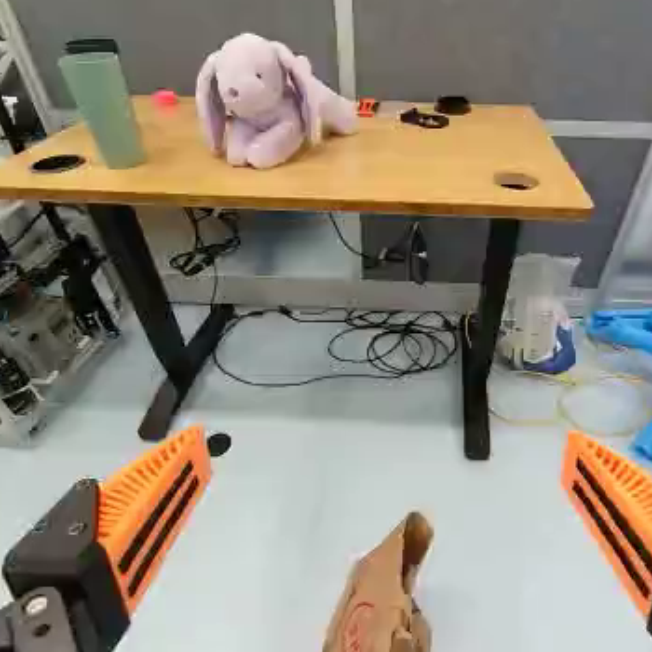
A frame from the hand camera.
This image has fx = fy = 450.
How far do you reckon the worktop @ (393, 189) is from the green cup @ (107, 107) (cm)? 49.1 cm
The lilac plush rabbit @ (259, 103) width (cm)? 21.3 cm
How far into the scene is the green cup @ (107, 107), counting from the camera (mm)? 727 mm
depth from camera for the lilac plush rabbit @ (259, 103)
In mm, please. 742 mm
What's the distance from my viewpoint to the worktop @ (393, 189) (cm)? 74.2 cm
